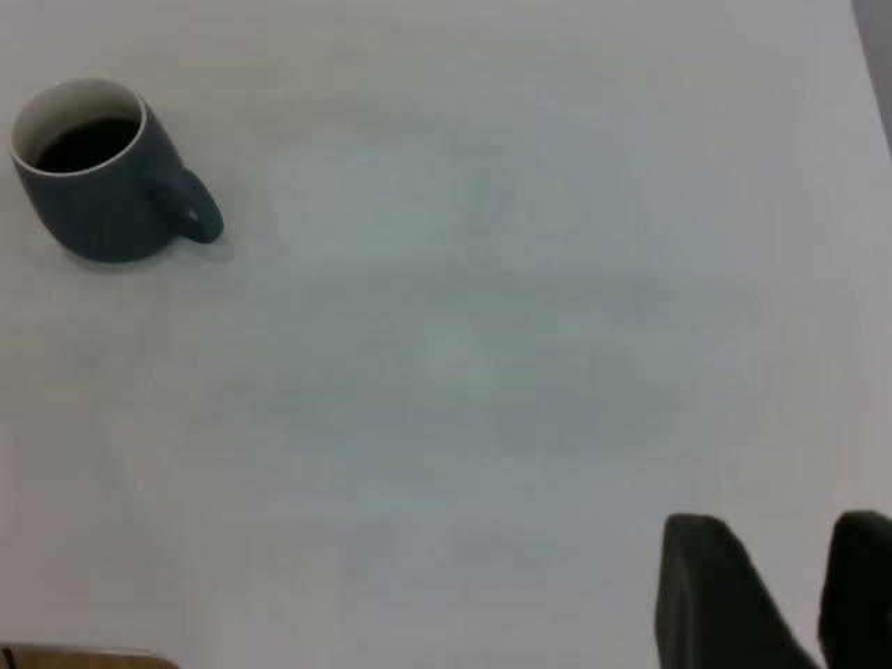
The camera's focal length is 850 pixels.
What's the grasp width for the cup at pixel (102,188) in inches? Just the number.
3.8
